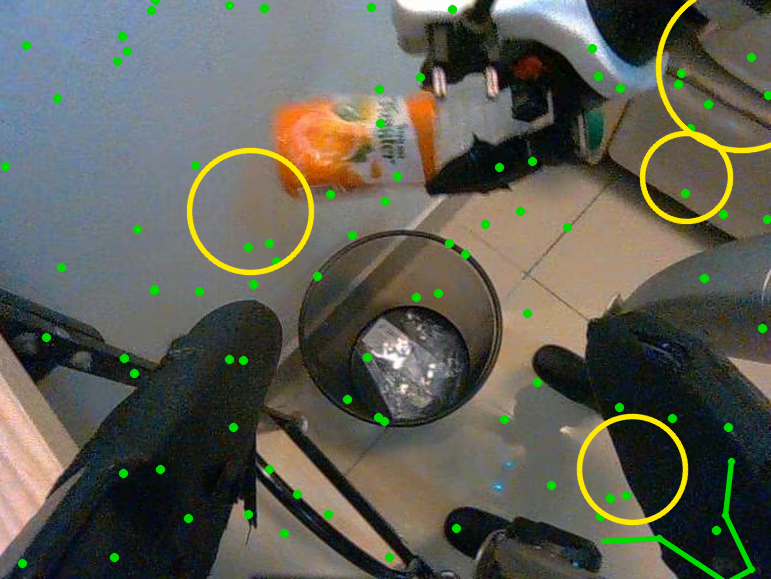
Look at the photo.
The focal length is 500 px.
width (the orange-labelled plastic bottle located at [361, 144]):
5.0 cm.
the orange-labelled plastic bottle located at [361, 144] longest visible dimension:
9.1 cm.
